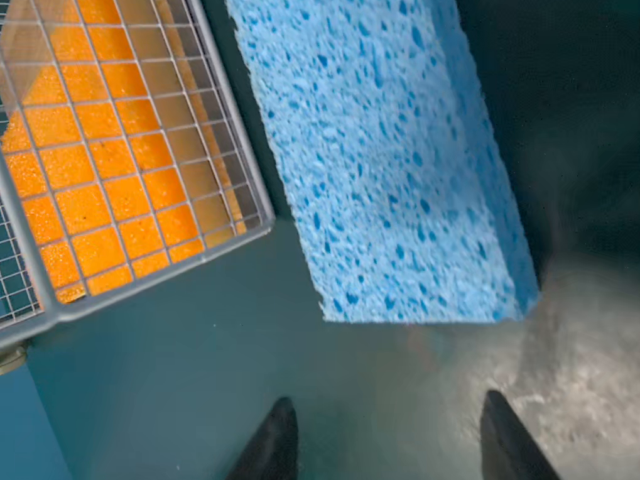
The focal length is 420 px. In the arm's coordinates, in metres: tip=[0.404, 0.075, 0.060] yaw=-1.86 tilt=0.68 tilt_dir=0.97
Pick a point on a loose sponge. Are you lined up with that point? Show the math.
Loose sponge: pixel (380, 117)
Spot straight below the gripper: (470, 314)
Offset right in the image ≈ -0.022 m
Offset up in the image ≈ 0.058 m
Image right, in the arm's axes = (cos(yaw), sin(yaw)) = (cos(-1.86), sin(-1.86)) = (-0.285, -0.958)
Image up, in the arm's axes = (-sin(yaw), cos(yaw)) = (0.958, -0.285)
Move = offset right × image right + offset up × image up = -0.022 × (-0.285, -0.958) + 0.058 × (0.958, -0.285) = (0.062, 0.005) m
Goal = tip + move = (0.404, 0.075) + (0.062, 0.005) = (0.466, 0.080) m
Length of the move = √(0.062² + 0.005²) = 0.062 m
Lined up (within 0.02 m)? 0.062 ≥ 0.02, so no
